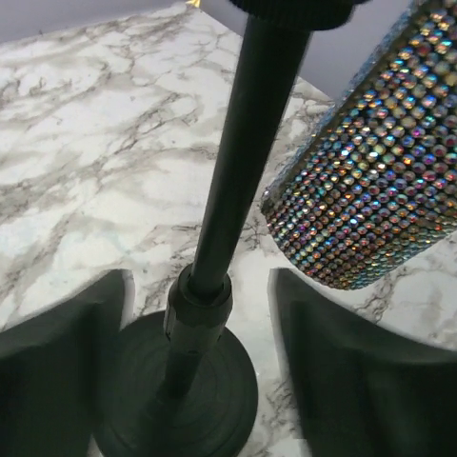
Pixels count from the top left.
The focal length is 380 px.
[request] how far is the tripod stand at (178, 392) away from the gripper tips
Use centimetres. Leave out the unit.
[reply] 10.7
[request] how far is the rhinestone microphone away from the gripper tips
Use centimetres. Leave out the unit.
[reply] 10.0
